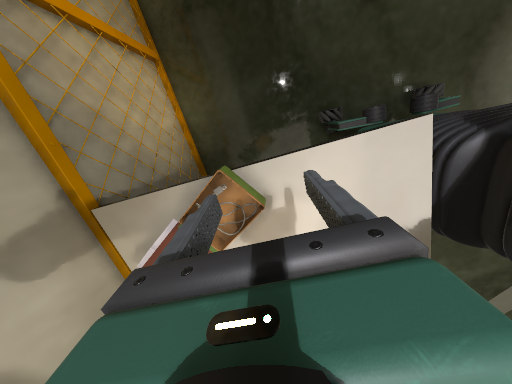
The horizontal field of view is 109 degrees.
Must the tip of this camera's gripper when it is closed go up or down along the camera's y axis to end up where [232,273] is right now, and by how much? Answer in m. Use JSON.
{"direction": "down", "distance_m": 0.027}

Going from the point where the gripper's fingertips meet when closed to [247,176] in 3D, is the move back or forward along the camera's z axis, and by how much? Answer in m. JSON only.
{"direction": "forward", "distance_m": 0.220}

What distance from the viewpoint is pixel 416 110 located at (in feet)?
2.49

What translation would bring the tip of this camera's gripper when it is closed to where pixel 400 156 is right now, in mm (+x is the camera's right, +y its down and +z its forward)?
(279, -71, 172)

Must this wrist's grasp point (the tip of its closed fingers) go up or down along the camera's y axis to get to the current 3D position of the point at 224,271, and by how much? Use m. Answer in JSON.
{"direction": "down", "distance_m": 0.027}

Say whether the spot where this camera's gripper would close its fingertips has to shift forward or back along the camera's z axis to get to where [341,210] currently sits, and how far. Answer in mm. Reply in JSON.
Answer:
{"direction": "back", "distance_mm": 85}

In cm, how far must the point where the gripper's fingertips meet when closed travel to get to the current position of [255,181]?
22.4

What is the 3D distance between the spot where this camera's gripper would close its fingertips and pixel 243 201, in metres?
0.24

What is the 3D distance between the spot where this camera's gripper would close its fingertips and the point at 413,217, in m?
0.41

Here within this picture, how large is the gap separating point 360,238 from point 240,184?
32.4 centimetres

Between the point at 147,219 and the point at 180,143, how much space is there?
708 mm

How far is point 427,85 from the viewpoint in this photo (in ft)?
3.07

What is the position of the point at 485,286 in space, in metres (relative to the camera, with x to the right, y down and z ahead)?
(1.669, 0.687, 1.322)

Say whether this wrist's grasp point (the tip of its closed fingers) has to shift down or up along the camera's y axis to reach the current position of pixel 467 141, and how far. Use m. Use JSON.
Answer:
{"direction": "up", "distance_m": 0.103}

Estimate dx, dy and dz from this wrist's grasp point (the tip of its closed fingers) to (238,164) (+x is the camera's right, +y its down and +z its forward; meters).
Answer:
(-0.120, -0.182, 1.005)

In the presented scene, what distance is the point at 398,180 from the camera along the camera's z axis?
374 millimetres

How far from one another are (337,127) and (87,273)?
1.05m

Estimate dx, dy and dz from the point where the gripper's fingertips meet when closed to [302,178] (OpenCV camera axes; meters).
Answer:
(0.096, -0.031, 0.209)

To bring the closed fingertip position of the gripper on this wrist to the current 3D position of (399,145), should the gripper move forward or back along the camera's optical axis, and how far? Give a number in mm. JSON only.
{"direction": "forward", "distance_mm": 165}

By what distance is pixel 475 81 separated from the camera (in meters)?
0.91
